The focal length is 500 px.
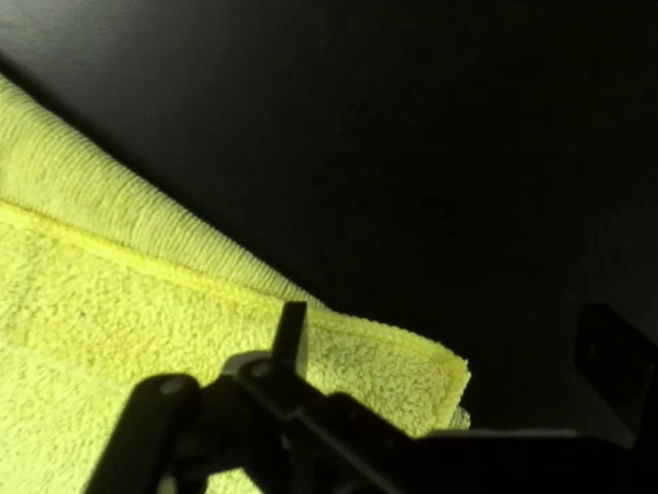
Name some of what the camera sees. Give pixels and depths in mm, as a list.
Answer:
- part-folded yellow towel (94,296): 190 mm

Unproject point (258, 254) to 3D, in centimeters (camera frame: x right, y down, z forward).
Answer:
(-2.5, 0.3, 18.3)

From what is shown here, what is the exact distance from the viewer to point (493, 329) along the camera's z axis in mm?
181

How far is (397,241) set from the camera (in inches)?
6.90

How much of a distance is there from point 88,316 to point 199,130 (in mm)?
82

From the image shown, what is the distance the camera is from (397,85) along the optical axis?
0.161 m

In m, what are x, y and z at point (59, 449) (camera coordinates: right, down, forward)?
(-0.111, 0.083, 0.212)

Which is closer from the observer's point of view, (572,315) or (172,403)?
(172,403)

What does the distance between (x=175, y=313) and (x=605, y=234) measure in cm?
15.4

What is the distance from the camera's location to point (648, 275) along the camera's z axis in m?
0.169

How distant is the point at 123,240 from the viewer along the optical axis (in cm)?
18.4

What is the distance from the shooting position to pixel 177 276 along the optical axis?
184 mm

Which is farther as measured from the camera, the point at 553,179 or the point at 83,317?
the point at 83,317

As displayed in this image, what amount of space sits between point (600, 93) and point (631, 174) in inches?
1.13

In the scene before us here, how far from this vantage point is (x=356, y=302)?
0.184 metres

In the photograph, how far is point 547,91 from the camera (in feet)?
0.512

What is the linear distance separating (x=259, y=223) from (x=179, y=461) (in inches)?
3.81

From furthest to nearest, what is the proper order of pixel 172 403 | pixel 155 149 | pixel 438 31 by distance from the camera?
pixel 155 149 → pixel 438 31 → pixel 172 403
